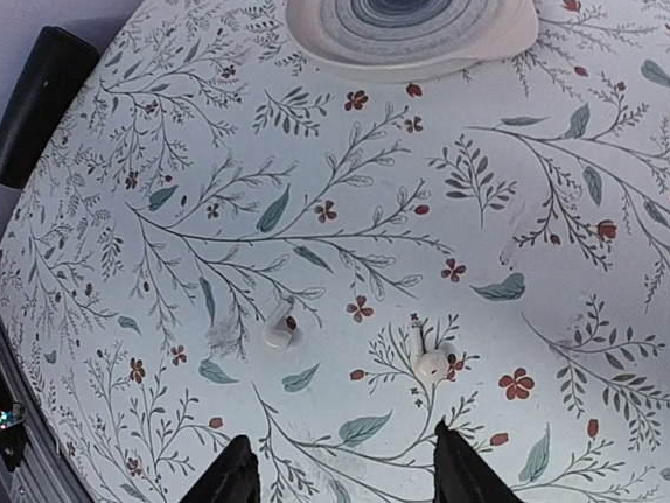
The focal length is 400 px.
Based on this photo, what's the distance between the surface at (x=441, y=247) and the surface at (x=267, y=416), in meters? I'd say 0.139 meters.
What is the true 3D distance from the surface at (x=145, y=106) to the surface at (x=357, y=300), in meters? Close to 0.285 meters.
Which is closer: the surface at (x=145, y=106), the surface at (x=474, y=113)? Looks like the surface at (x=474, y=113).
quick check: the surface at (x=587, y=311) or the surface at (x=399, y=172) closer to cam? Should be the surface at (x=587, y=311).
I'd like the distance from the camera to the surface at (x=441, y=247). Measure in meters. 0.208 meters, roughly.
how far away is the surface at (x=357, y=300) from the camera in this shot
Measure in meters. It's 0.218 meters away.
